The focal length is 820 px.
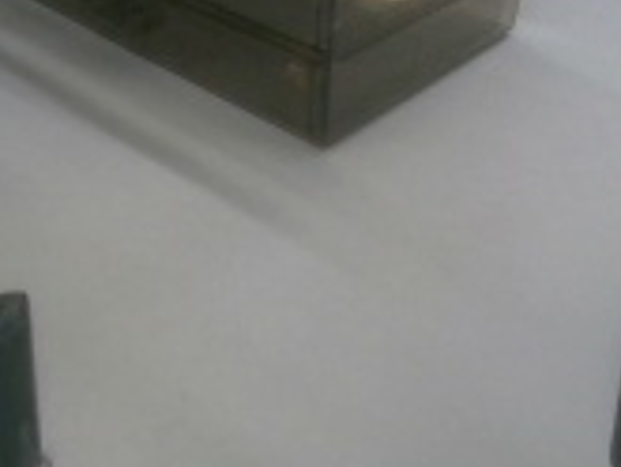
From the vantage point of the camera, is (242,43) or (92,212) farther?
(242,43)

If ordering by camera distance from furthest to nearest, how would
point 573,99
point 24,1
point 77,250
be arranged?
1. point 24,1
2. point 573,99
3. point 77,250

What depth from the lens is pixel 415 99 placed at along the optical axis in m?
0.34

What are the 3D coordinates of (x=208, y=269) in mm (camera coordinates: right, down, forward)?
(-33, 12, 261)

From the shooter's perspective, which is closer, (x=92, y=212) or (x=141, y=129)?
(x=92, y=212)

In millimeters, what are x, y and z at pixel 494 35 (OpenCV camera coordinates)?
(81, -88, 378)

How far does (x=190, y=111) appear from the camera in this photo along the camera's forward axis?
13.07 inches

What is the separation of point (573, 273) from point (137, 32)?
0.21 metres

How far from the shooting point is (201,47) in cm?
33.5

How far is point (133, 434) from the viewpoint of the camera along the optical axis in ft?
0.69

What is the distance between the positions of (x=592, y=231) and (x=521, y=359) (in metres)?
0.07

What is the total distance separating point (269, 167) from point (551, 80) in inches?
5.34

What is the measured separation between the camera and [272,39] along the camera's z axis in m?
0.30

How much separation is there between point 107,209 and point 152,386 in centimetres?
8.2

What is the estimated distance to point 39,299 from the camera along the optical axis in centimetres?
24.9

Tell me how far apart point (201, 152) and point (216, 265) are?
2.50 inches

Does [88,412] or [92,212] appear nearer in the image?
[88,412]

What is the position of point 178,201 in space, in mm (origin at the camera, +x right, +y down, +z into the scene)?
(-47, -11, 288)

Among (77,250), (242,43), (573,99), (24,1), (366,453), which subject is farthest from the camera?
(24,1)

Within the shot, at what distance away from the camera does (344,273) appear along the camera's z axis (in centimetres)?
26.3

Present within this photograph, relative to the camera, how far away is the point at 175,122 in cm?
32.5

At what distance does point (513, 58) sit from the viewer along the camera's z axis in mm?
374

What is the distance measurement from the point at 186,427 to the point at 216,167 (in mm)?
118
